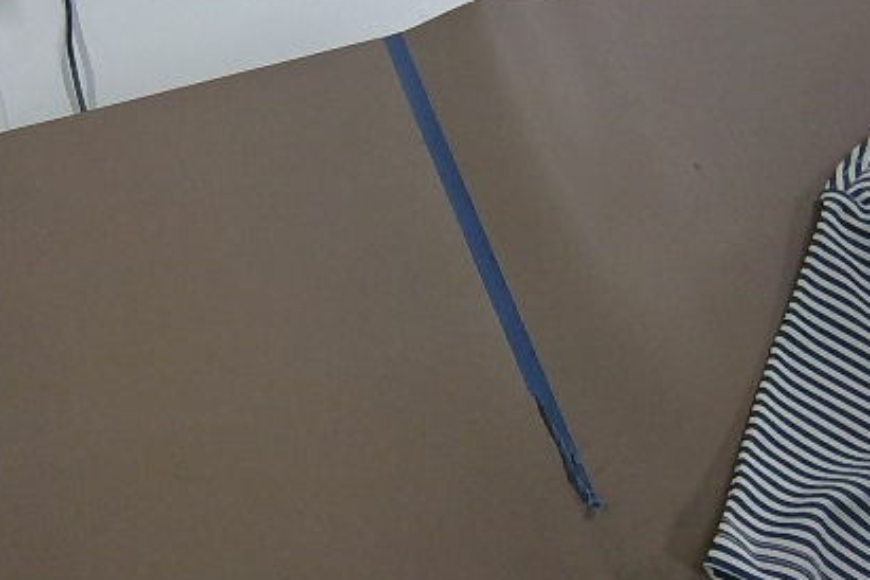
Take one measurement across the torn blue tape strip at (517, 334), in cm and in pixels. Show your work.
Real size ~ 24.9 cm
Endpoints: (391, 36), (590, 506)
Size in the image = sqrt((590 - 391)**2 + (506 - 36)**2) = 510 px
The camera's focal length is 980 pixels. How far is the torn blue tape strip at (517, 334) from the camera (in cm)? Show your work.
Depth = focal length * real size / size in the image = 980 * 24.9 / 510 = 47.8 cm
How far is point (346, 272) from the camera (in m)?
0.461
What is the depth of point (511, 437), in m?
0.438
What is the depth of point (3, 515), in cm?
41.5
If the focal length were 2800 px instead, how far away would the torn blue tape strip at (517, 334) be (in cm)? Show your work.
Depth = focal length * real size / size in the image = 2800 * 24.9 / 510 = 136.7 cm
